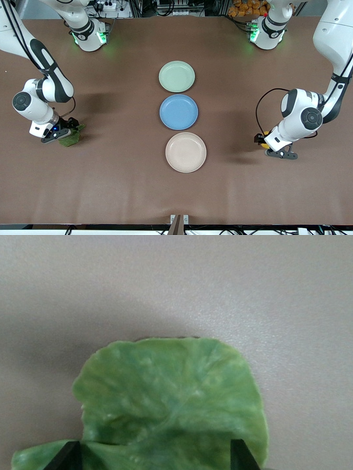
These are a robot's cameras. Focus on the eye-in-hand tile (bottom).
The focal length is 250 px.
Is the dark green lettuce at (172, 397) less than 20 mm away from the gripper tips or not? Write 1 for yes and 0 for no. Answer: 0
